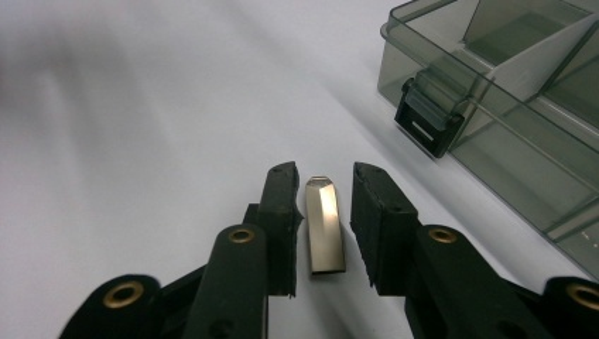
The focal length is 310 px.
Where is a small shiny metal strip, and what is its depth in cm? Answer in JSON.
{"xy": [327, 257], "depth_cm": 10.7}
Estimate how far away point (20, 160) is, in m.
0.143
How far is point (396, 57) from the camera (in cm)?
12.9
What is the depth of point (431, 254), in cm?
5.6
